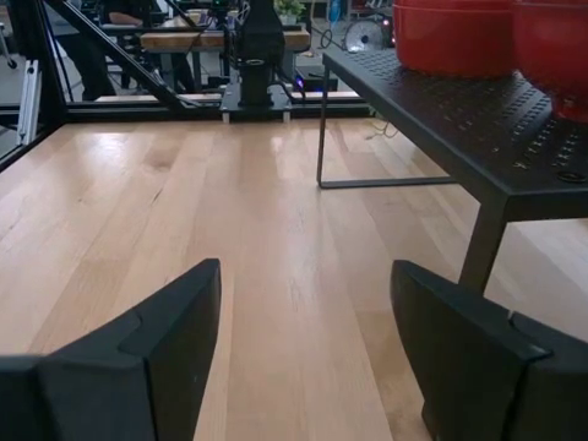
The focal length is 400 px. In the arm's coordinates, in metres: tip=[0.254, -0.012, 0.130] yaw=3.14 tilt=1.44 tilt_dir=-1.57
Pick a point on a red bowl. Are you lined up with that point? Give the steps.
Red bowl: pixel (587, 48)
Spot straight below the gripper: below the picture
Gap right in the picture ≈ 0.137 m
Gap up in the picture ≈ 0.109 m
Picture right, in the arm's axes = (cos(yaw), sin(yaw)) = (cos(3.14), sin(3.14)) = (-1.000, 0.002)
Picture up, in the arm's axes = (-sin(yaw), cos(yaw)) = (-0.002, -1.000)
Move = gap right × picture right + gap up × picture up = 0.137 × (-1.000, 0.002) + 0.109 × (-0.002, -1.000) = (-0.137, -0.109) m
Target = tip + move = (0.254, -0.012) + (-0.137, -0.109) = (0.117, -0.121) m
Length of the move = √((-0.137)² + (-0.109)²) = 0.175 m
Lined up (within 0.02 m)? 0.175 ≥ 0.02, so no
